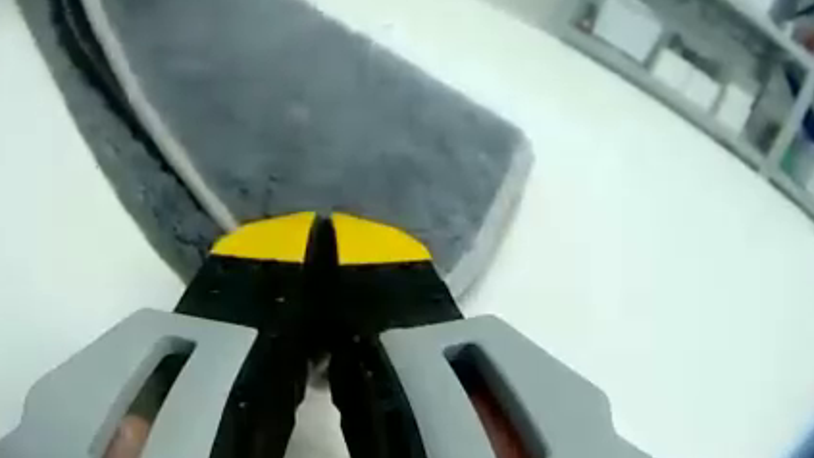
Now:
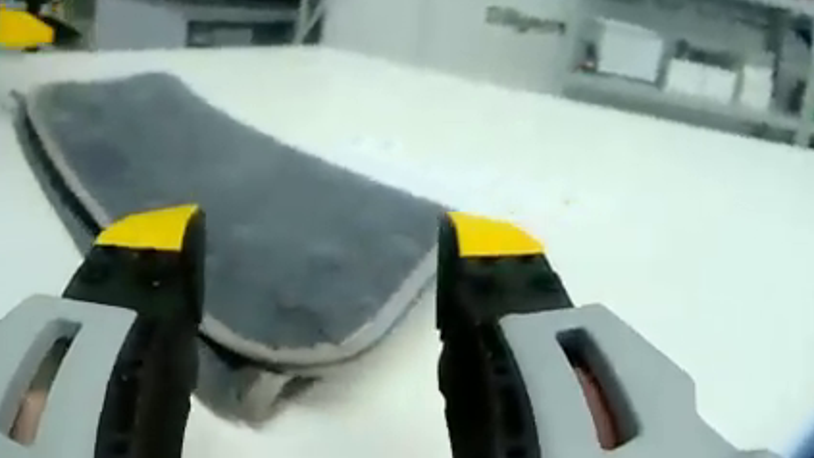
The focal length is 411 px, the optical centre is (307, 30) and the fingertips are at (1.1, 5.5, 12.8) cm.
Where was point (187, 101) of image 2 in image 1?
out of view
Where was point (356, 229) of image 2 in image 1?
[428, 128]
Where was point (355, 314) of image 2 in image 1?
[451, 245]
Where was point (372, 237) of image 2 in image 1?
[449, 140]
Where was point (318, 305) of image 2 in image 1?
[408, 222]
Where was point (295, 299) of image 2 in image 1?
[377, 209]
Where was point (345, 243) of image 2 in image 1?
[419, 142]
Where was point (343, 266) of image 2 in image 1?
[424, 169]
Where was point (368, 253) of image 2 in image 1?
[450, 158]
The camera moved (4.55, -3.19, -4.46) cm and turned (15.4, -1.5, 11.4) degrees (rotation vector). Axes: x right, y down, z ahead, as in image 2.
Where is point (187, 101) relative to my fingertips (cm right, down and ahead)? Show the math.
Same point in image 1: out of view, so can't triangulate
Estimated depth ≈ 34.7 cm
Right of the camera ≈ -10.6 cm
Down from the camera ≈ 6.3 cm
Offset = (right, down, depth) − fingertips = (-10.6, 6.3, 34.7) − (1.1, 5.5, 12.8) = (-11.7, 0.8, 21.9) cm
Between the fingers? no
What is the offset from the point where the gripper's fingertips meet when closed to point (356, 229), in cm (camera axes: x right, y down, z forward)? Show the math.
Same point in image 1: (428, 128)
Lens distortion: significant, but it mostly cancels in the depth
Without the rotation = (428, 128) rotated by (-15.4, 1.5, -11.4) degrees = (483, 225)
Shift in x = 483 − 356 = 127 px
Pixels from centre = 483 − 307 = 176 px
Depth = (focal length × move right − pixels from centre × move ahead) ÷ shift = (411 × 4.55 − 176 × (-4.46)) ÷ 127 = (1870.05 − (-784.96)) ÷ 127 = 2655.01 ÷ 127 = 20.9 cm
Right of the camera ≈ 2.7 cm
Down from the camera ≈ 11.2 cm
Offset = (right, down, depth) − fingertips = (2.7, 11.2, 20.9) − (1.1, 5.5, 12.8) = (1.6, 5.7, 8.1) cm
Between the fingers? no
